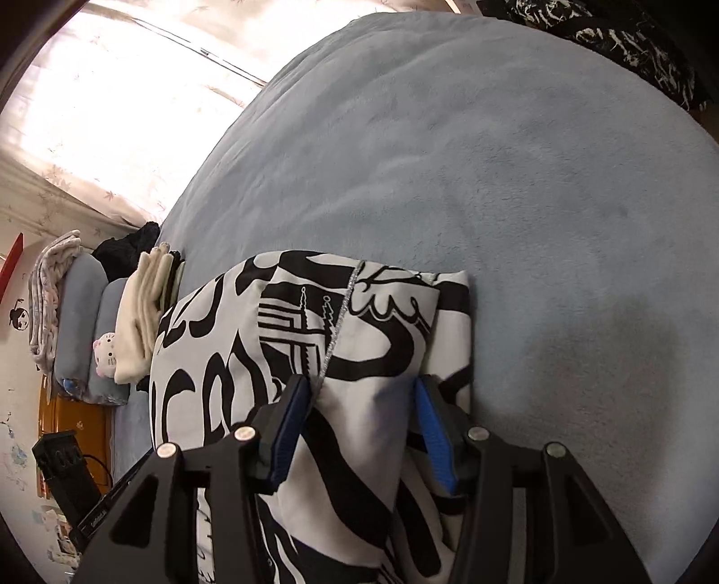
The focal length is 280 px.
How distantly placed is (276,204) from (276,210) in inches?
0.57

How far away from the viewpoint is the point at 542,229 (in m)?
0.118

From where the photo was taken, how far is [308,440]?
106mm

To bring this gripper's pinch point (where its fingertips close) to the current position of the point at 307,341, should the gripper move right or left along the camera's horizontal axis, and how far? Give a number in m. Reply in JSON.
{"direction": "left", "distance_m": 0.028}

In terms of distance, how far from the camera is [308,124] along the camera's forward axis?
345 mm

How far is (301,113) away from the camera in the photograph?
1.253 feet

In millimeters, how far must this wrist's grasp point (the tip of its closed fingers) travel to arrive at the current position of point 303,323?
45

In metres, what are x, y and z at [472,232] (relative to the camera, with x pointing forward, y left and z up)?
(0.143, -0.063, 0.043)

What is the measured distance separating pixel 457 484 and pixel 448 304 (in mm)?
87

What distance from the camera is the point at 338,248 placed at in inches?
8.07

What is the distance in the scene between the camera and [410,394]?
11.3 cm

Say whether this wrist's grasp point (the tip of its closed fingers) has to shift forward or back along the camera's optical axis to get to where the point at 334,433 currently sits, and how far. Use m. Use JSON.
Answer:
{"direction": "back", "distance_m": 0.024}

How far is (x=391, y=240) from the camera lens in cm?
17.7

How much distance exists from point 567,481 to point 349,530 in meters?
0.083

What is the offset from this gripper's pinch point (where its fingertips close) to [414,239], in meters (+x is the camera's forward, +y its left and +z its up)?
(0.037, -0.033, 0.079)

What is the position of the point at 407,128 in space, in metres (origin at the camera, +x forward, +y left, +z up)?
(0.208, -0.042, 0.162)

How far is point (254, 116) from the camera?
2.067 ft

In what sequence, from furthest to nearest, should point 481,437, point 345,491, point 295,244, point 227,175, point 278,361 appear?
point 227,175, point 295,244, point 278,361, point 345,491, point 481,437

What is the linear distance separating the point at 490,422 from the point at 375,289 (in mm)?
84

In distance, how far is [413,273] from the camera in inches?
5.49

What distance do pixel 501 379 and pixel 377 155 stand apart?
0.682 feet

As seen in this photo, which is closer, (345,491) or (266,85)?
(345,491)

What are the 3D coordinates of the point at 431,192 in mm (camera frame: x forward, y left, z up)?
(170, -47, 78)

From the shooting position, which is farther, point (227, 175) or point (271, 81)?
point (271, 81)

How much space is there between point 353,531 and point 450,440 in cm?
6.0

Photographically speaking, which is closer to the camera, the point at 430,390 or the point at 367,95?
the point at 430,390

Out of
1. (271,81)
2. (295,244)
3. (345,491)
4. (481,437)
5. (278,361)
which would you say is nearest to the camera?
(481,437)
